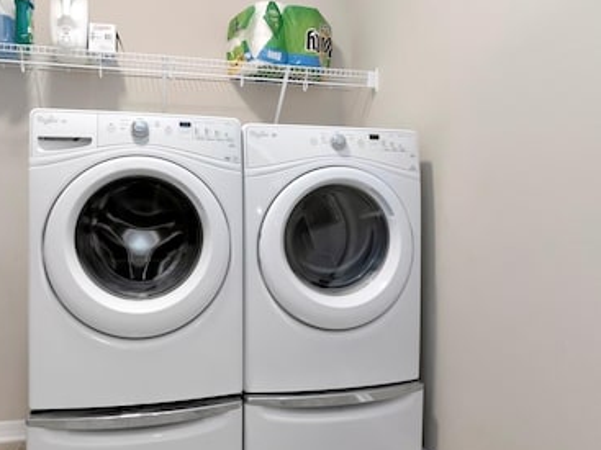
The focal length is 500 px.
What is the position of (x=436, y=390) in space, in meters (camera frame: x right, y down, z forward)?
(0.42, 0.51, 1.57)

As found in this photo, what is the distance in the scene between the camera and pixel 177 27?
6.53 feet

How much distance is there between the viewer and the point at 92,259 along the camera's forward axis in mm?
1301

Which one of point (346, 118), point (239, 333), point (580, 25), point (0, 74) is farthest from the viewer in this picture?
point (346, 118)

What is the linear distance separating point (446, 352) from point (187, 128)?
1.01 metres

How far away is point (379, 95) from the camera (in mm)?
1963

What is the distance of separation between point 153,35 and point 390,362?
1.53 metres

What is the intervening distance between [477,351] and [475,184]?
0.46 meters

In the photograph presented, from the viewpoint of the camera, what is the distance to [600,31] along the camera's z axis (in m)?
1.06

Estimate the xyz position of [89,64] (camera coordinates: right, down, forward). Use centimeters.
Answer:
(-80, -61, 183)

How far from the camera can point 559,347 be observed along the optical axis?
1.15 meters

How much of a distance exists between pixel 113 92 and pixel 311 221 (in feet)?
3.28

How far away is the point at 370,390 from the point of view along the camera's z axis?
4.78 ft

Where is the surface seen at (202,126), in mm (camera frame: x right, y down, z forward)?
(-273, -269, 1351)

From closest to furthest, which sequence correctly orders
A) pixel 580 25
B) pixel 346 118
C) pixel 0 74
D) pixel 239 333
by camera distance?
1. pixel 580 25
2. pixel 239 333
3. pixel 0 74
4. pixel 346 118

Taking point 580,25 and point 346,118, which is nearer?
point 580,25

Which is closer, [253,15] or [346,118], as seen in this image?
[253,15]

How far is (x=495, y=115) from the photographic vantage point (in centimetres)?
135

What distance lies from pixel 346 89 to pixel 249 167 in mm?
970

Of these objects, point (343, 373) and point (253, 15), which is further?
point (253, 15)

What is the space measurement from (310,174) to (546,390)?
2.59 ft

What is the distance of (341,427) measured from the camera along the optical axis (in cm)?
142

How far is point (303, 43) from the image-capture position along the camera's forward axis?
190 centimetres
